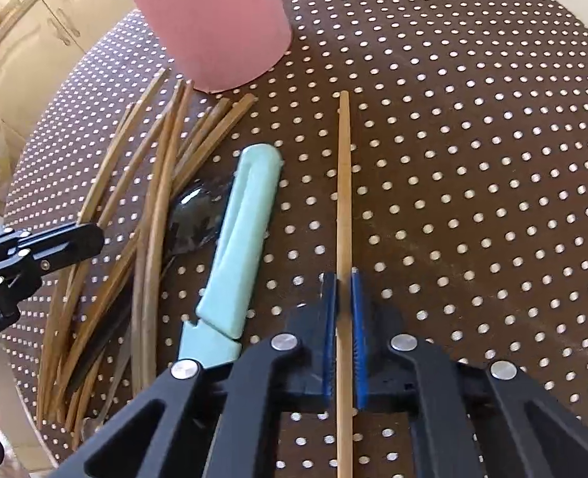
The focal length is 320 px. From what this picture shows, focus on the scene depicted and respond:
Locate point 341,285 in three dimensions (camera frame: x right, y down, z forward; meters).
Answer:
(0.018, 0.018, 0.122)

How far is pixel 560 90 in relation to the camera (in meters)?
0.132

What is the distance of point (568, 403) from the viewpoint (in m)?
0.097

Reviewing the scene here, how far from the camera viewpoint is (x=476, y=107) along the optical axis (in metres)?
0.145

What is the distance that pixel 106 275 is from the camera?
182 millimetres

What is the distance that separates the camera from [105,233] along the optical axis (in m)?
0.191

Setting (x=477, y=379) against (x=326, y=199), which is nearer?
(x=477, y=379)

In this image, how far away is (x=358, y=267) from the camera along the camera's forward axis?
0.143 meters

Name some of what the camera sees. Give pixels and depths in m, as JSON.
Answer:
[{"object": "worktop", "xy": [497, 150], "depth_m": 0.136}, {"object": "mint knife sheath", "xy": [243, 233], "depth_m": 0.152}]

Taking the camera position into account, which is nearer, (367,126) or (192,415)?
(192,415)

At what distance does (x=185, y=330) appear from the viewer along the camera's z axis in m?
0.151

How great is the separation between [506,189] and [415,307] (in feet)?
0.244

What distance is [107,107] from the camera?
0.758 ft

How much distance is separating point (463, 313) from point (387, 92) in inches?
4.92

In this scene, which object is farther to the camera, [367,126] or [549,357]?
[367,126]

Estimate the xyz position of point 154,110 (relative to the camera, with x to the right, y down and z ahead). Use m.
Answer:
(-0.108, -0.091, 0.209)

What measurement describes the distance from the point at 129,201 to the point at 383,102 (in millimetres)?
169

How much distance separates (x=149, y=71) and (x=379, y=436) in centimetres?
30.0
